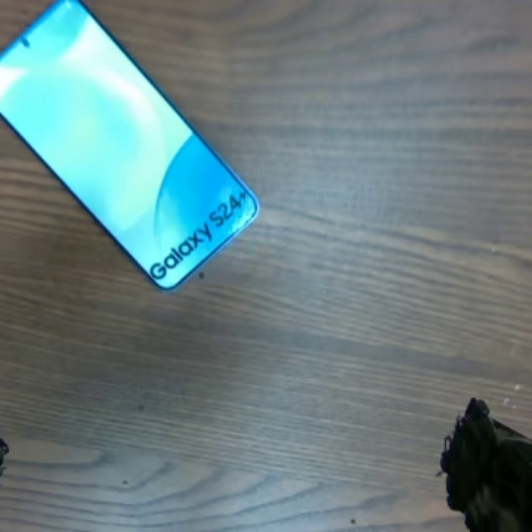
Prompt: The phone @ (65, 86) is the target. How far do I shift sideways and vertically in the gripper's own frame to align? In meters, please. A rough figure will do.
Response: left by 0.09 m; up by 0.05 m

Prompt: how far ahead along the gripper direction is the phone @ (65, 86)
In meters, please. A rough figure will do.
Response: 0.20 m

